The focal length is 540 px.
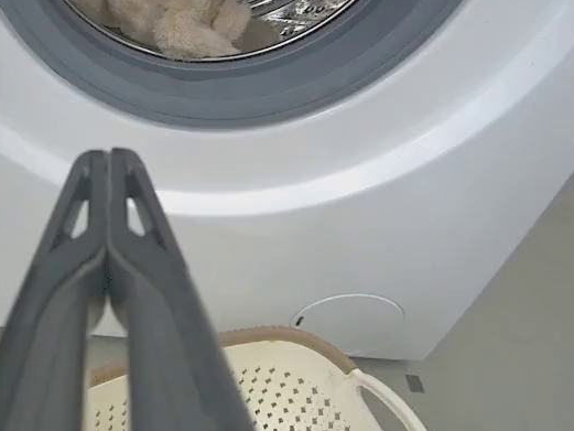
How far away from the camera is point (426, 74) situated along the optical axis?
0.45m

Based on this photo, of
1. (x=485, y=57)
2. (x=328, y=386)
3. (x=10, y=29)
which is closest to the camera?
(x=10, y=29)

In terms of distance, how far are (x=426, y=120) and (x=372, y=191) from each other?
7.2 centimetres

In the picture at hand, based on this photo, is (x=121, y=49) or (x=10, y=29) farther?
(x=121, y=49)

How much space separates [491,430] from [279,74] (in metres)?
0.50

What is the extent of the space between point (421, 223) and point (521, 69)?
0.15m

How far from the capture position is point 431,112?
1.556 feet

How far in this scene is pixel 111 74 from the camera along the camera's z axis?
0.40m

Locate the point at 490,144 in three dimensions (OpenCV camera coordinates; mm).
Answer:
(157, -58, 486)

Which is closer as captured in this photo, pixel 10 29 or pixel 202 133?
pixel 10 29

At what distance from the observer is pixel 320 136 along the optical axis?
1.554 feet

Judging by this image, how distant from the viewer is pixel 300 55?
1.540 ft

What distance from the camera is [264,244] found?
1.729 ft

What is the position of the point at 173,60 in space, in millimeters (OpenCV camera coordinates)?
(-101, -143, 480)

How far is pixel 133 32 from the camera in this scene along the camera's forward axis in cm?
49.9

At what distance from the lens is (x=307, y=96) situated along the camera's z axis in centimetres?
44.4

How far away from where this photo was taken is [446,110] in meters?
0.47

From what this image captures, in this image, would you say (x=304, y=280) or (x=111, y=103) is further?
(x=304, y=280)

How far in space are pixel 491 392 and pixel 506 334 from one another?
102mm

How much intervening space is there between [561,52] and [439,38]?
8.2 cm

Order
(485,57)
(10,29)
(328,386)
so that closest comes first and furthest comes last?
1. (10,29)
2. (485,57)
3. (328,386)

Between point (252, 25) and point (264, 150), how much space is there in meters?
0.16

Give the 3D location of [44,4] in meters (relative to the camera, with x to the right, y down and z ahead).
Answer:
(-0.174, -0.156, 0.358)
